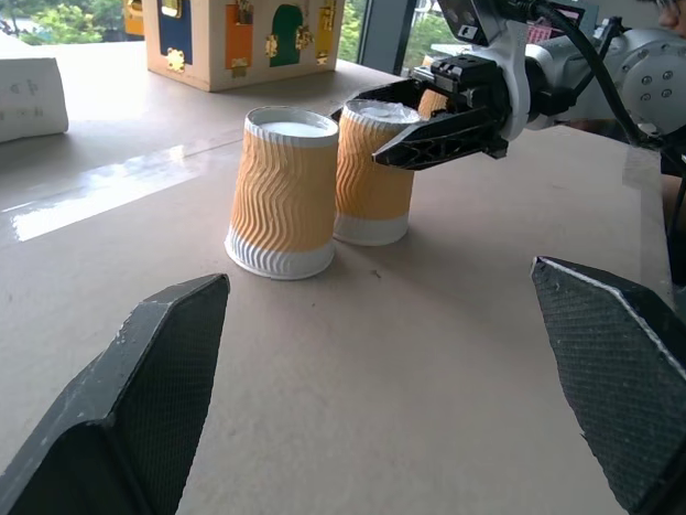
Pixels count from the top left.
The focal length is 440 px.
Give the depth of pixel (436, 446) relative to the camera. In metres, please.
0.184 metres, roughly.
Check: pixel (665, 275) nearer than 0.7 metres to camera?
Yes
